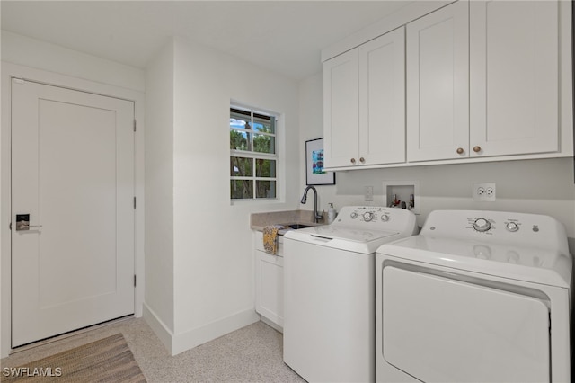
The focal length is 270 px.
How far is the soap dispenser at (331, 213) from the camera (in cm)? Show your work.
Opposite edges: (331, 202), (331, 223)
Actual size ≈ 19.2 cm
Size in pixels = 223 - 202 = 21 px
Depth = focal length * actual size / size in pixels = 270 * 19.2 / 21 = 246.9 cm
